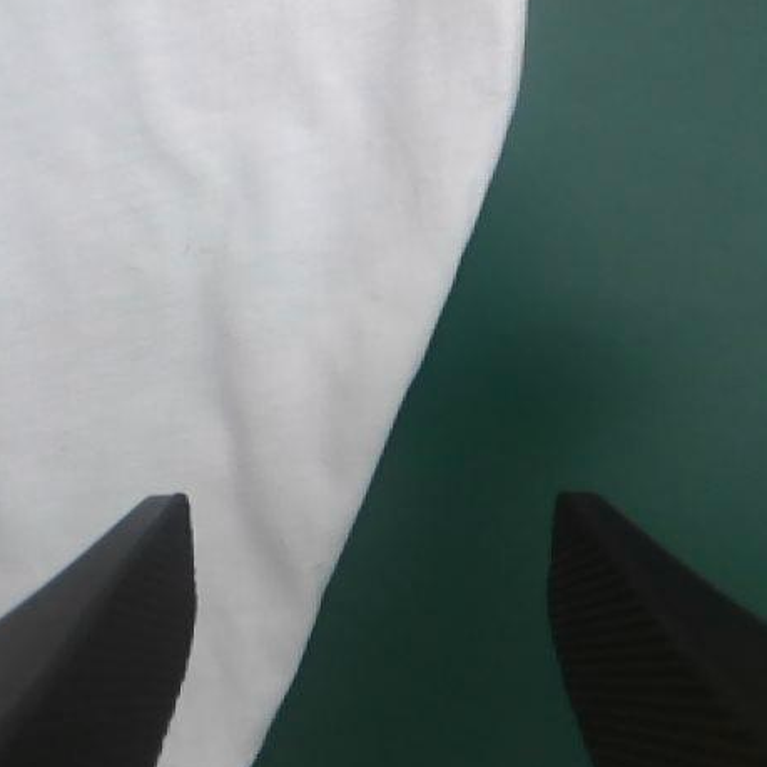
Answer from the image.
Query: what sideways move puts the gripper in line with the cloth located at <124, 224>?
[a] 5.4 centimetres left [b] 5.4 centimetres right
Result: [a]
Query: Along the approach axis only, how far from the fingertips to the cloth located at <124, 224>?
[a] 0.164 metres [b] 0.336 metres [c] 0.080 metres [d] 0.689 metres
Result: [c]
